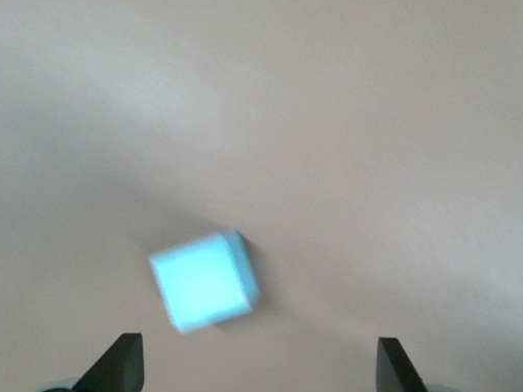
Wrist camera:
Input: Compared with the jaws, is the light blue block near (202, 279) on the left or the right? Tell me briefly.
Output: Left, I think.
Input: How far away along the pointing direction is the light blue block near (202, 279) from the gripper fingertips? Tell me briefly.
Output: Something like 0.148 metres.
